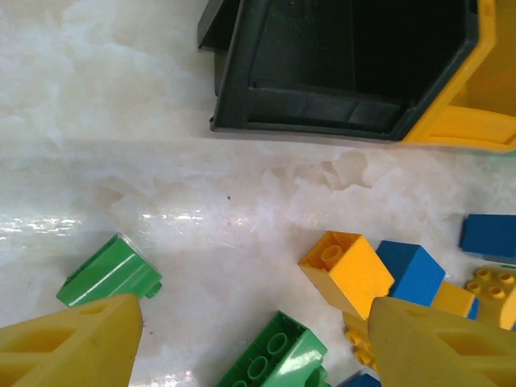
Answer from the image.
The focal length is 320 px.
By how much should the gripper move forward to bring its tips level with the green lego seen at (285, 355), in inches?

roughly 1.5 in

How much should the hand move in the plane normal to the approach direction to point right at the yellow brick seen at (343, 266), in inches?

1.9 in right, 1.5 in down

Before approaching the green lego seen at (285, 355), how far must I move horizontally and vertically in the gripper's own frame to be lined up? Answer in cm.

1.6 cm right, 7.0 cm down

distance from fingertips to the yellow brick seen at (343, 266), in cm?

roughly 9.4 cm

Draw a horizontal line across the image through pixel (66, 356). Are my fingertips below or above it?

above

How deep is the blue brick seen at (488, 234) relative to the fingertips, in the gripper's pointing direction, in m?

roughly 0.136 m

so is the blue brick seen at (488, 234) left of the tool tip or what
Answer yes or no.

no

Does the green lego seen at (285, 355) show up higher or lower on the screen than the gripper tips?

lower

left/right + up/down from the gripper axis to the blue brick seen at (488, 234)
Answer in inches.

7.0 in right, 2.4 in down

